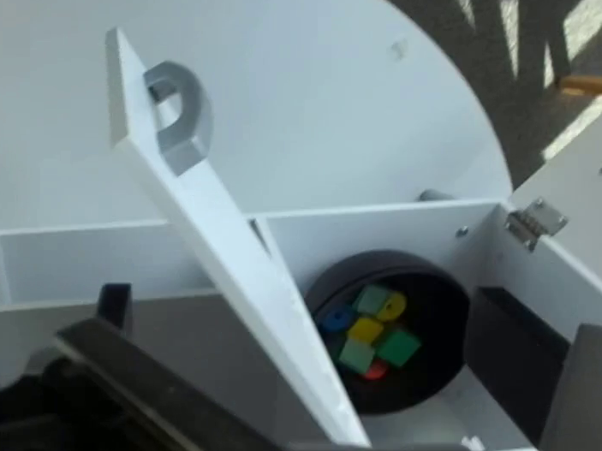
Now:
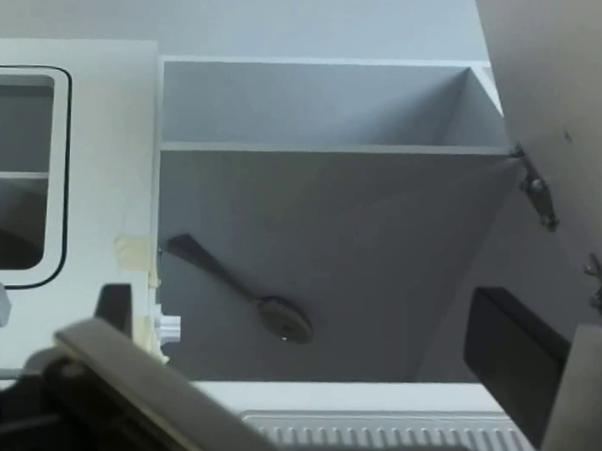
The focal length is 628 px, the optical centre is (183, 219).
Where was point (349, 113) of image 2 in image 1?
[164, 263]
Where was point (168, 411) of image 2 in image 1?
on the gripper
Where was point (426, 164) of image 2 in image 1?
[204, 304]
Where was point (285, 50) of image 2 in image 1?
[109, 214]
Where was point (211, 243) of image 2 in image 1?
hidden
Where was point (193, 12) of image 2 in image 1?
[28, 191]
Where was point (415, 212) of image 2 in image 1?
[209, 344]
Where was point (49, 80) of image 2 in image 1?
out of view
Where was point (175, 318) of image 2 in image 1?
out of view
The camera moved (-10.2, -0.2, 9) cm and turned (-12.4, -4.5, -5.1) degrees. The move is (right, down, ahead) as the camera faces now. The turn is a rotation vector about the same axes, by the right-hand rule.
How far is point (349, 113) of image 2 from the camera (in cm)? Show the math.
In image 1: (164, 263)
Lens distortion: small
With the camera's turn undone = (164, 263) rotated by (12.4, 4.5, 5.1) degrees = (216, 127)
Shift in x = 216 - 349 = -133 px
Pixels from centre = 216 - 183 = 33 px
Depth = (focal length * move right - pixels from centre * move ahead) / shift = (628 * (-10.2) - 33 * 9) / (-133) = (-6405.6 - 297) / (-133) = -6702.6 / (-133) = 50.4 cm
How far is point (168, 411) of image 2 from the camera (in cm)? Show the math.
In image 1: it moves with the camera, so can't triangulate
Depth by eye ~ 9.1 cm
